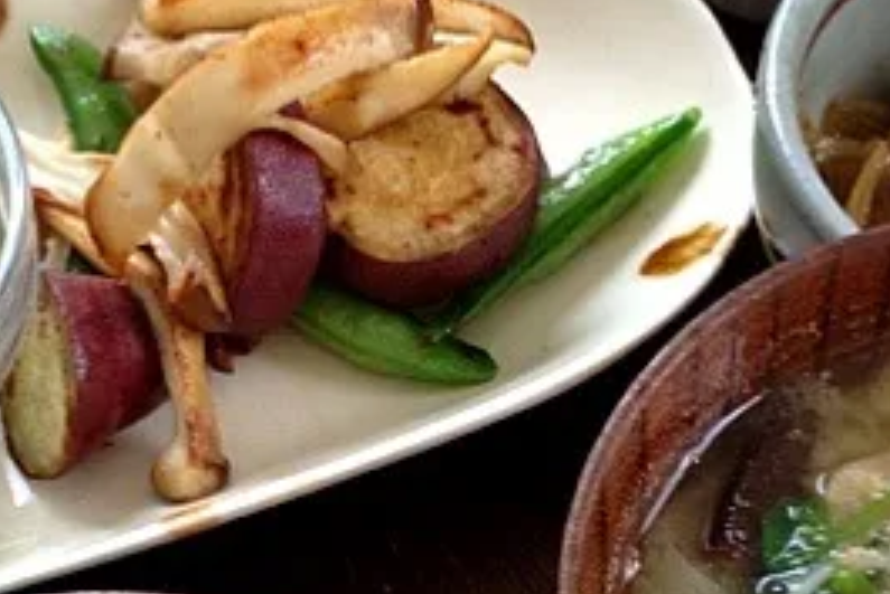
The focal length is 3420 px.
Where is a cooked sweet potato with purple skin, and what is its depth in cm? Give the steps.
Position in the image: (434, 199)
Edge pixels: (344, 283), (525, 119)
Size in pixels = sqrt((525 - 344)^2 + (283 - 119)^2) = 244 px
Actual size ≈ 3.4 cm
Depth = focal length * actual size / size in pixels = 3420 * 3.4 / 244 = 47.7 cm
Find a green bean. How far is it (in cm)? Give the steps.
Position in the image: (575, 213)
Edge pixels: (434, 337), (700, 112)
Size in pixels = sqrt((700 - 434)^2 + (337 - 112)^2) = 348 px
Actual size ≈ 4.9 cm
Depth = focal length * actual size / size in pixels = 3420 * 4.9 / 348 = 48.2 cm
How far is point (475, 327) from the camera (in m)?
0.477
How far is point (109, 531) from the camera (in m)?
0.448
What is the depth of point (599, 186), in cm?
48.0
